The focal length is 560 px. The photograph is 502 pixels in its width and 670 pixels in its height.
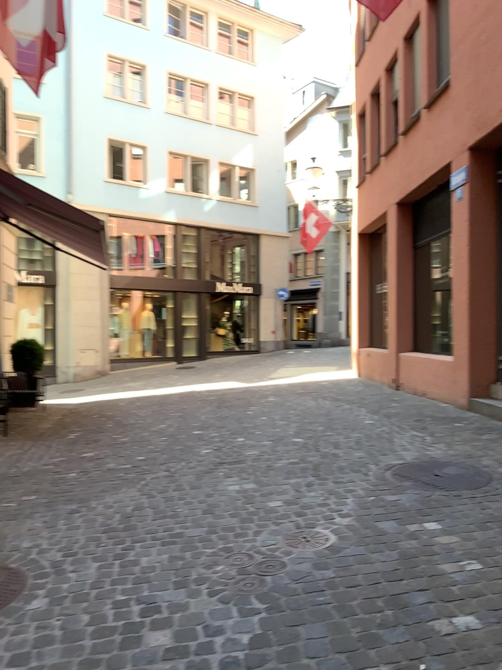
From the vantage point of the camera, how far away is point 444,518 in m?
3.16

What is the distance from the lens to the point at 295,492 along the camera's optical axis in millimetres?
3781

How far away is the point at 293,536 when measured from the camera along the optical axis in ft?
9.94

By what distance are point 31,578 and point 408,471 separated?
2634 mm

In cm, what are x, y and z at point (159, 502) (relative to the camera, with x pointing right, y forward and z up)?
(-61, 371, -112)

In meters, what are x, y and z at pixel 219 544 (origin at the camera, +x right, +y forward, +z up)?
(-0.17, 2.98, -1.12)

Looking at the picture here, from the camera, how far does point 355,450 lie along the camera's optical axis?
4.78 m

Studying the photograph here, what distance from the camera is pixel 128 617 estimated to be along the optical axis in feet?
7.56

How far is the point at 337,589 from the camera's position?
2.43 meters

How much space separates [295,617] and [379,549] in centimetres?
74

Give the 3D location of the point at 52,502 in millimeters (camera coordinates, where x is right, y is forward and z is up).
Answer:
(-1384, 3875, -1173)

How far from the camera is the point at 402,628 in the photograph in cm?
212

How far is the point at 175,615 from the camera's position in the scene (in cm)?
230

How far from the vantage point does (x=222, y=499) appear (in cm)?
370
